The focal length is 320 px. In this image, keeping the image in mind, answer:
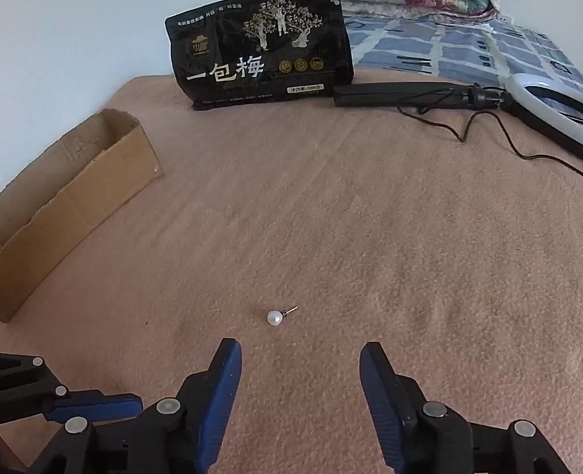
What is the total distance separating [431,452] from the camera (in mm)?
59

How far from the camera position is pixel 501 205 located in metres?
0.219

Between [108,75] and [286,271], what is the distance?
662 mm

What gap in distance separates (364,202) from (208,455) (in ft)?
0.693

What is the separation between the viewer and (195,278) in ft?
0.720

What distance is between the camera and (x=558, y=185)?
0.224 m

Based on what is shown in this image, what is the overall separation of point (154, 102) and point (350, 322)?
20.69 inches

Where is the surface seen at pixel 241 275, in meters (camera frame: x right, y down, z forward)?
(-0.034, 0.026, 0.216)

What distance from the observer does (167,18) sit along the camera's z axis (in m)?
0.340

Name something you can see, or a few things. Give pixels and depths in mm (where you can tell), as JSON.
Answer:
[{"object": "ring light", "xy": [580, 125]}, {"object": "open cardboard box", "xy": [60, 208], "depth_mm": 243}, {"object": "black snack bag", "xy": [263, 48], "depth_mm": 357}]

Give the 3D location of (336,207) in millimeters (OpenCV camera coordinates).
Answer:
(35, -23, 244)

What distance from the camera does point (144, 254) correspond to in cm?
24.6

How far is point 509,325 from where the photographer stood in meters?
0.155

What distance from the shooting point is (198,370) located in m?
0.173

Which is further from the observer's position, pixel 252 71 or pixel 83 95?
pixel 83 95

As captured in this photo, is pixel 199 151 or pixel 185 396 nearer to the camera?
pixel 185 396

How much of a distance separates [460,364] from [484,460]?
0.101 metres

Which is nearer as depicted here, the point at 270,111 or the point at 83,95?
the point at 270,111
